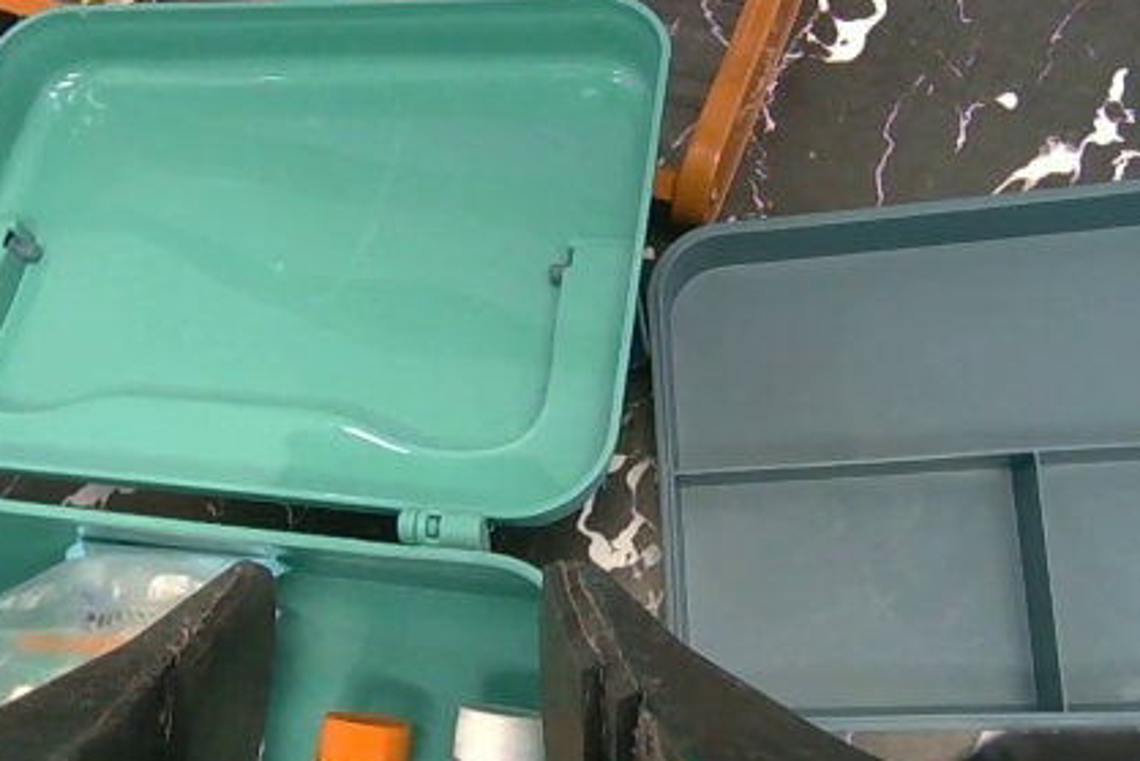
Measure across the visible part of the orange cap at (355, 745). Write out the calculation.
True size ~ 2.7 cm
Endpoints: (321, 742), (408, 750)
Size in the image = sqrt((408 - 321)**2 + (750 - 742)**2) = 87 px
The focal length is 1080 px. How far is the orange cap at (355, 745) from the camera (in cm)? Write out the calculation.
Depth = focal length * true size / size in the image = 1080 * 2.7 / 87 = 33.5 cm
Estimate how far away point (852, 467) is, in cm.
33.5
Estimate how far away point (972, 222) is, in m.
0.334
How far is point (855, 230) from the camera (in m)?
0.336
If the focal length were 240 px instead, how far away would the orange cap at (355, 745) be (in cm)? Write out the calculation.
Depth = focal length * true size / size in the image = 240 * 2.7 / 87 = 7.4 cm
